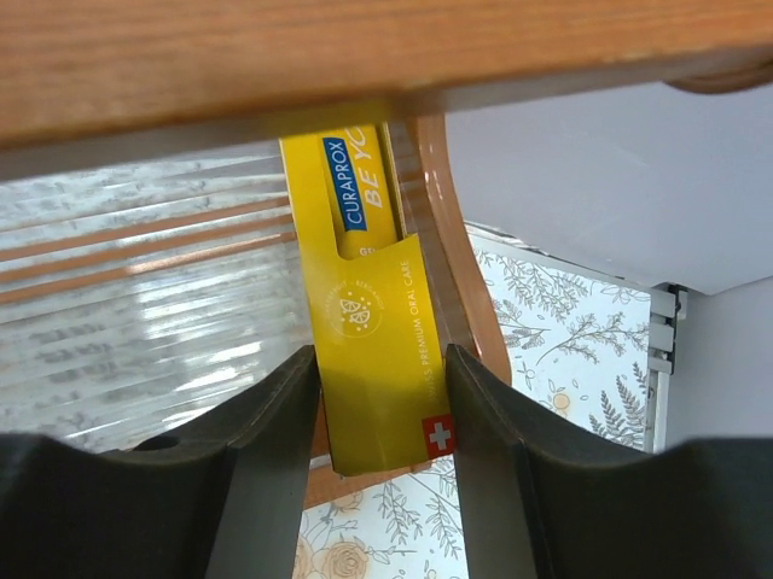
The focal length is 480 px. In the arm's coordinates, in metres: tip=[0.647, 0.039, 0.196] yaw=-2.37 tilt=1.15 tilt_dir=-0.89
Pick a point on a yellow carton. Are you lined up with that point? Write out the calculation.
Yellow carton: at (379, 361)
Spot straight below the gripper: (382, 355)
Offset right in the image ≈ -0.005 m
Offset up in the image ≈ -0.005 m
Image right, in the arm's axes = (cos(yaw), sin(yaw)) = (cos(-2.37), sin(-2.37)) = (-0.717, -0.697)
Image up, in the arm's axes = (-sin(yaw), cos(yaw)) = (0.697, -0.717)
Move = offset right * image right + offset up * image up = -0.005 * (-0.717, -0.697) + (-0.005) * (0.697, -0.717) = (0.000, 0.007) m
Target = tip + move = (0.647, 0.039) + (0.000, 0.007) = (0.647, 0.046) m
Length of the move = sqrt(0.000^2 + 0.007^2) = 0.007 m
Lined up (within 0.02 m)? 0.007 < 0.02, so yes
